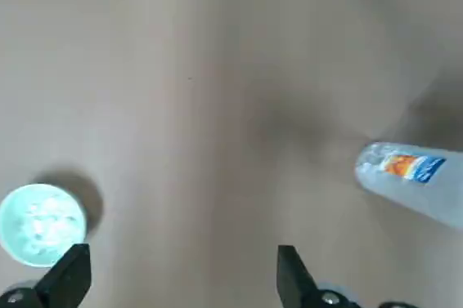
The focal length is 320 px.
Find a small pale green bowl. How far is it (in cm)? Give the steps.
Location: (40, 219)
Endpoints: (5, 249), (73, 197)
Apparent span = sqrt((73 - 5)**2 + (249 - 197)**2) = 86 px
Real span ~ 13.1 cm
Depth = focal length * real span / apparent span = 320 * 13.1 / 86 = 48.7 cm
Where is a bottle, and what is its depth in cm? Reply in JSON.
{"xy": [420, 178], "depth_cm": 39.8}
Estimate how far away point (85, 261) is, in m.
0.137
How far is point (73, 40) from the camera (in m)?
0.519
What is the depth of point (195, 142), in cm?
54.1
